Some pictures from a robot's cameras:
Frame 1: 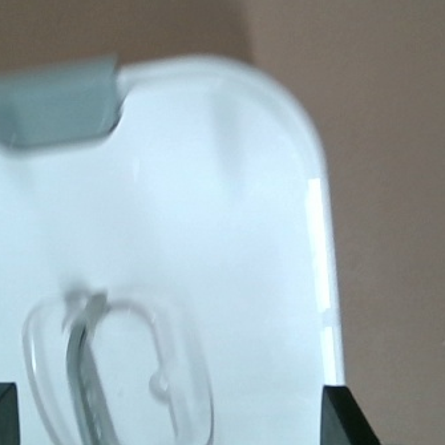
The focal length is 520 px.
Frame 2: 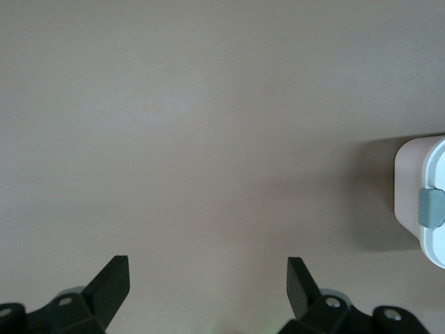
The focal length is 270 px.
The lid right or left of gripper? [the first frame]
left
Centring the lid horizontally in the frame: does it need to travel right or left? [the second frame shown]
left
